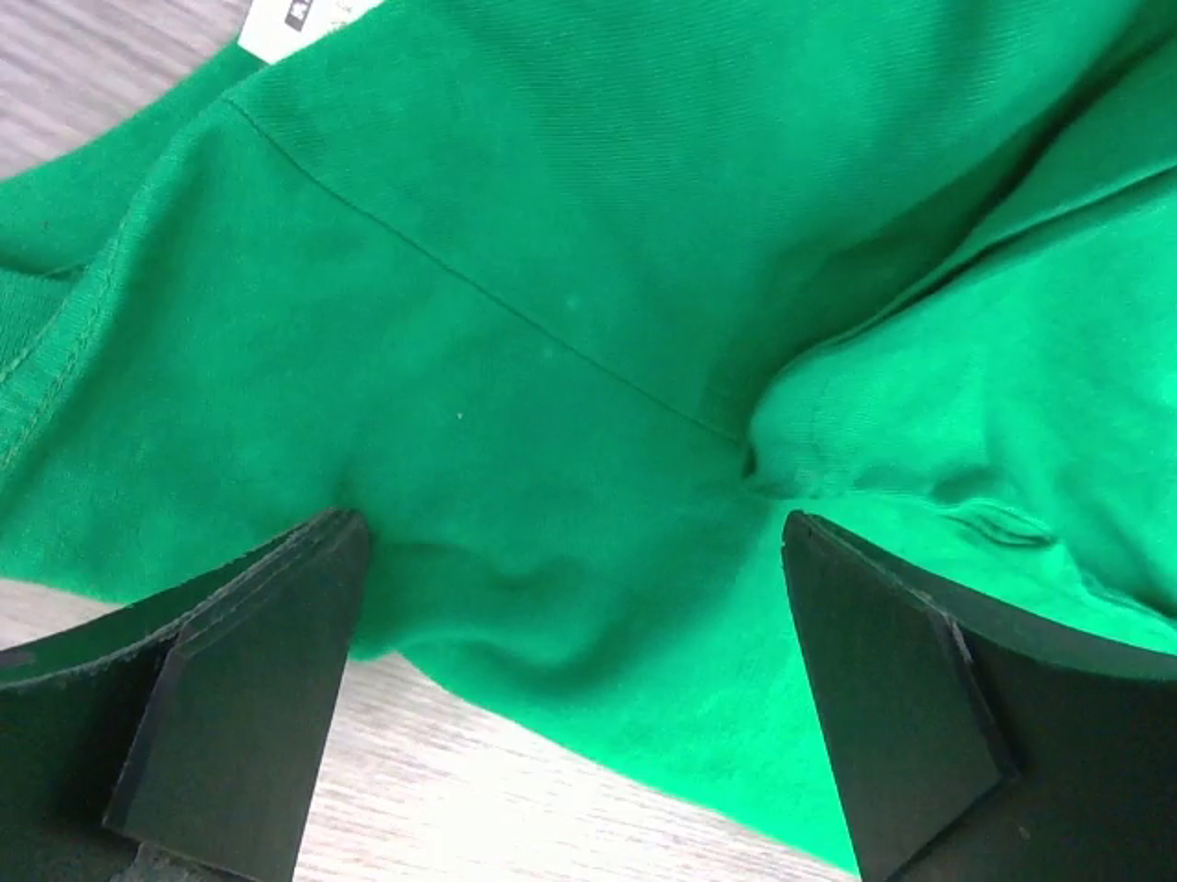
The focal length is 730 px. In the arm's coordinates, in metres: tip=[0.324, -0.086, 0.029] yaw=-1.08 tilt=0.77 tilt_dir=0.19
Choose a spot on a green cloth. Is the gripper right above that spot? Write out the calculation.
Green cloth: pixel (571, 289)
Going straight down, the gripper lands at: (564, 523)
Error right in the picture ≈ 0.000 m
Error up in the picture ≈ 0.050 m
Picture right, in the arm's axes = (cos(yaw), sin(yaw)) = (cos(-1.08), sin(-1.08)) = (0.471, -0.882)
Picture up, in the arm's axes = (-sin(yaw), cos(yaw)) = (0.882, 0.471)
Move = error right × picture right + error up × picture up = 0.000 × (0.471, -0.882) + 0.050 × (0.882, 0.471) = (0.044, 0.024) m
Target = tip + move = (0.324, -0.086) + (0.044, 0.024) = (0.368, -0.062) m
Distance to move = √(0.044² + 0.024²) = 0.050 m
Lined up (within 0.02 m)? 0.050 ≥ 0.02, so no
